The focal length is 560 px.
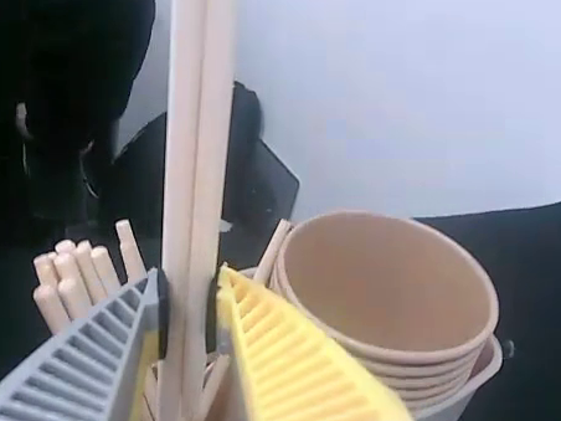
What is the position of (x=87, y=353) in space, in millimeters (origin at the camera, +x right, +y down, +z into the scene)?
(-33, 25, 97)

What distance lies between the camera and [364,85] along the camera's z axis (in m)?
1.132

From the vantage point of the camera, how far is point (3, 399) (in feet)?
0.269

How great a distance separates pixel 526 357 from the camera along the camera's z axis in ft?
1.536

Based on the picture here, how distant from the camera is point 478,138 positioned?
0.912 metres

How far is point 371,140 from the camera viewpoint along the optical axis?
3.702ft

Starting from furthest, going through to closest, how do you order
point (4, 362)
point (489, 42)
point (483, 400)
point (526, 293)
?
point (489, 42), point (526, 293), point (483, 400), point (4, 362)

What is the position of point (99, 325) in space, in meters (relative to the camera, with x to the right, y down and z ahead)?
(-0.033, 0.021, 0.103)

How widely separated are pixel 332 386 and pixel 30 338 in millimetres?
330

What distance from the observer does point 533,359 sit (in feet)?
1.536

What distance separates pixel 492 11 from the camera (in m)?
0.869

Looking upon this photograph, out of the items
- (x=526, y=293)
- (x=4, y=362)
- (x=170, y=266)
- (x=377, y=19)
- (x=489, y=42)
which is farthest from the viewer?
(x=377, y=19)

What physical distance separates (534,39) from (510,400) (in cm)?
57.4

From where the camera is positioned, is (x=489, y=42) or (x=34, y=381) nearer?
(x=34, y=381)

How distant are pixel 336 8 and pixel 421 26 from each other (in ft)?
0.838

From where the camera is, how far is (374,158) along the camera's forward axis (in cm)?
112.5

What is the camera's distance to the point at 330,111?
48.62 inches

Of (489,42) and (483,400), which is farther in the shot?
(489,42)

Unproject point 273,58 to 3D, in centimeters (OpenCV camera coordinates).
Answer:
(-1.7, -38.1, 141.1)

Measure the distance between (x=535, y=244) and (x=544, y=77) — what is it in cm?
33.2

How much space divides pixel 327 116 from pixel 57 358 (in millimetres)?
1184

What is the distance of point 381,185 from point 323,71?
30.6cm
